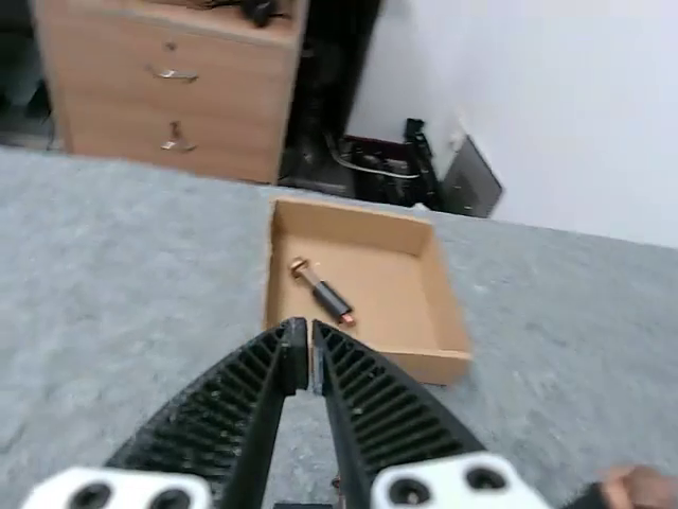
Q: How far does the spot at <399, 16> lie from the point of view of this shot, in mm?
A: 1402 millimeters
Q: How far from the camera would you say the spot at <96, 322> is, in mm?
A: 363 millimeters
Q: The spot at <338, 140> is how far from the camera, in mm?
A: 1639 millimeters
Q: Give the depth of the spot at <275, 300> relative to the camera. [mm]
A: 402 millimeters
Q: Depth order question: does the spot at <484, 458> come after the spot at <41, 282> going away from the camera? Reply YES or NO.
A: NO
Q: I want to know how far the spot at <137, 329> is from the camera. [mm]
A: 364 millimeters
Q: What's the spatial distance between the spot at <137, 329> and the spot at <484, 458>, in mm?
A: 334 millimeters
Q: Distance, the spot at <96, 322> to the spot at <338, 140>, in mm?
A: 1362 millimeters
